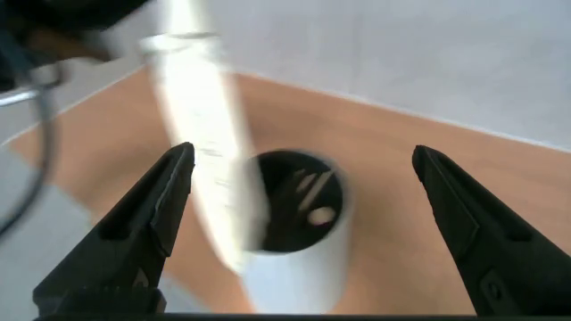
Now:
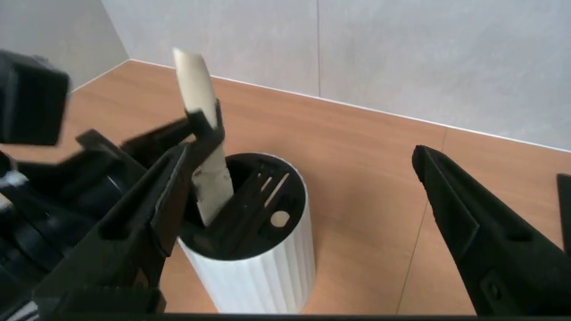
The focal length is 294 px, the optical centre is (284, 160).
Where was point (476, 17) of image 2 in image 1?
[528, 18]
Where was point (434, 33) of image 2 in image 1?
[479, 34]
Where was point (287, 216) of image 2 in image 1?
[328, 214]
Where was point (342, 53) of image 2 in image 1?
[379, 54]
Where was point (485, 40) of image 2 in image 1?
[536, 42]
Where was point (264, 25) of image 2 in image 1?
[301, 24]
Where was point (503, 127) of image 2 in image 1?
[549, 134]
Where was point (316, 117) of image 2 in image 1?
[348, 117]
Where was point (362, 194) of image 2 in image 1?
[395, 196]
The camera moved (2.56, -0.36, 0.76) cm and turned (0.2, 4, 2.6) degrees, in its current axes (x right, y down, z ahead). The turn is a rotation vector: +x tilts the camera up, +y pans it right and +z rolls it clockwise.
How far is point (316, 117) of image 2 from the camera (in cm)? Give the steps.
Match in image 1: (348, 117)
Lens distortion: small
Without the rotation = (348, 117) rotated by (-0.2, -4, -2.6) degrees = (325, 116)
Shift in x = 325 - 316 = 9 px, too small to triangulate
Depth ~ 75.7 cm
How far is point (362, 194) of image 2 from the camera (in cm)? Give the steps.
Match in image 1: (395, 196)
Lens distortion: small
Without the rotation = (395, 196) rotated by (-0.2, -4, -2.6) degrees = (374, 192)
Shift in x = 374 - 362 = 12 px
Pixels from centre = 374 - 284 = 90 px
Depth = (focal length * move right - pixels from centre * move ahead) / shift = (294 * 2.56 - 90 * 0.76) / 12 = (752.64 - 68.4) / 12 = 684.24 / 12 = 57.0 cm
